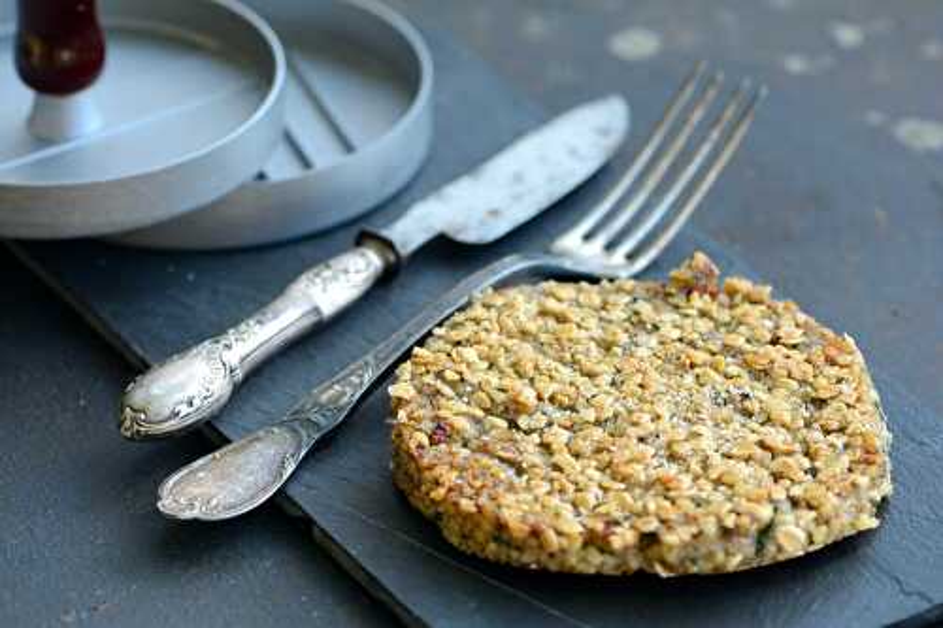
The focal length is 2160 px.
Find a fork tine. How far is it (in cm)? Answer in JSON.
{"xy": [700, 185], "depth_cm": 57.7}
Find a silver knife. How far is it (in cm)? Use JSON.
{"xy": [380, 255], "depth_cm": 54.7}
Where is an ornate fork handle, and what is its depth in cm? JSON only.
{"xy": [317, 413], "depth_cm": 49.2}
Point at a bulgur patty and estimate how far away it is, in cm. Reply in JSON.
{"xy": [640, 427], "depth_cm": 47.3}
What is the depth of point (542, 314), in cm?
51.0
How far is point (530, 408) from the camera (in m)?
0.48
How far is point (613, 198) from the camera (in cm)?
57.3
